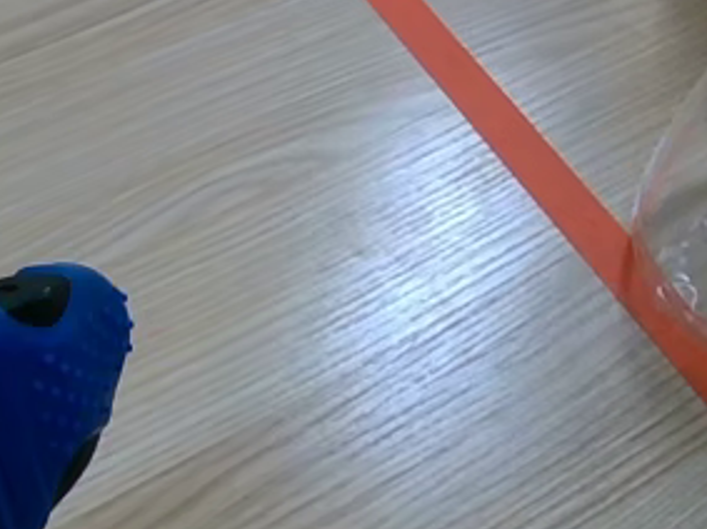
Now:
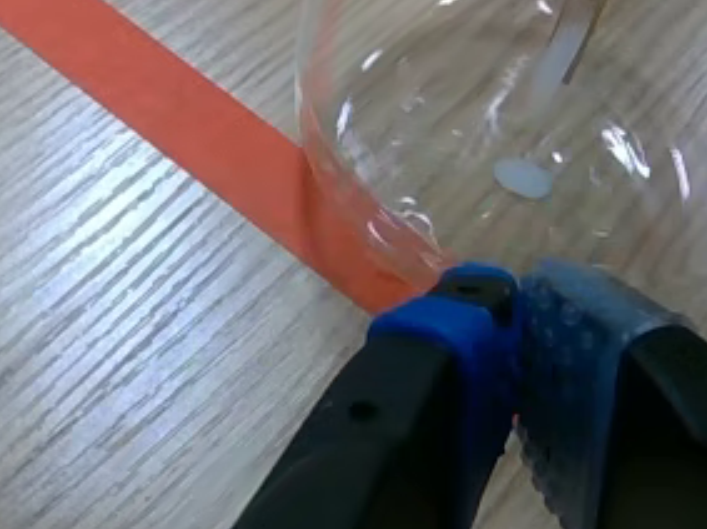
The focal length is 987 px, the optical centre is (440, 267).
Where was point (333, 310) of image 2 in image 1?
[627, 330]
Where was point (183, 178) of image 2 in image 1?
[561, 241]
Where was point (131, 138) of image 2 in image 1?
[537, 213]
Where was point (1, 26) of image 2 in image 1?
[479, 137]
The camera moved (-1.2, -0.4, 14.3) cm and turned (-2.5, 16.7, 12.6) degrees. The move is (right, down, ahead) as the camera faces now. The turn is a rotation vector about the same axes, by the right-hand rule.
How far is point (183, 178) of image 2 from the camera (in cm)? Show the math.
In image 1: (561, 241)
Lens distortion: small
With the camera's turn undone = (561, 241) rotated by (2.5, -16.7, -12.6) degrees = (260, 203)
Shift in x = 260 - 183 = 77 px
Pixels from centre = 260 - 440 = -180 px
Depth = (focal length * move right - pixels from centre * move ahead) / shift = (987 * (-1.2) - (-180) * 14.3) / 77 = (-1184.4 - (-2574)) / 77 = 1389.6 / 77 = 18.0 cm
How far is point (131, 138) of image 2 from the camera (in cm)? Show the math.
In image 1: (537, 213)
Lens distortion: small
With the camera's turn undone = (537, 213) rotated by (2.5, -16.7, -12.6) degrees = (229, 180)
Shift in x = 229 - 131 = 98 px
Pixels from centre = 229 - 440 = -211 px
Depth = (focal length * move right - pixels from centre * move ahead) / shift = (987 * (-1.2) - (-211) * 14.3) / 98 = (-1184.4 - (-3017.3)) / 98 = 1832.9 / 98 = 18.7 cm
